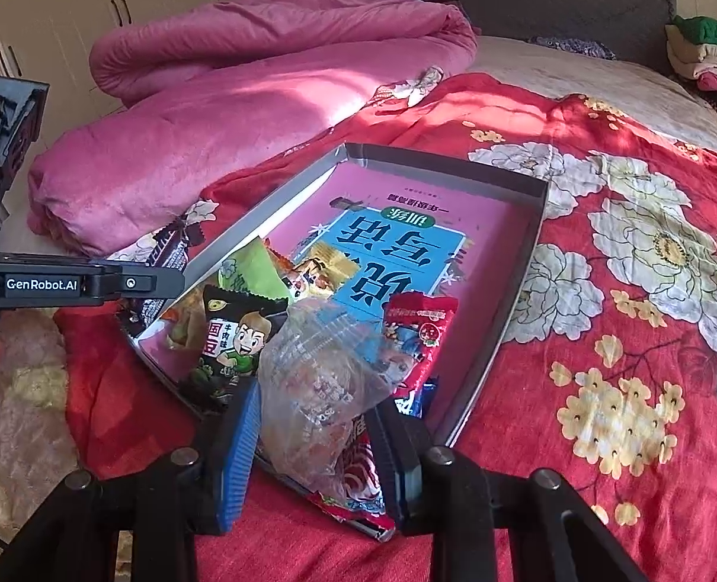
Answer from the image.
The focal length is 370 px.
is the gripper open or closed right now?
the gripper is open, with its jaws apart around the clear plastic package.
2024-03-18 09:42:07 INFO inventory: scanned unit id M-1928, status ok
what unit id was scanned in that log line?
the scanned unit id was M-1928.
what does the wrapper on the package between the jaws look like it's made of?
it looks like thin, clear plastic.
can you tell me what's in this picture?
a gripper is reaching for a clear plastic package among colorful snack packets in a shallow box, which sits on a red floral cloth on a bed with pink bedding behind it.
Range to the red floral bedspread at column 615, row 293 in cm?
22.0 centimetres
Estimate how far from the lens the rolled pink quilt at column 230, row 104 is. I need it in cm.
43.2 centimetres
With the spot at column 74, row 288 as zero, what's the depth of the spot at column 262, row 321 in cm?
6.3 centimetres
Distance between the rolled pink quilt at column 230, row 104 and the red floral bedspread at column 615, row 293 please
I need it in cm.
49.4 centimetres
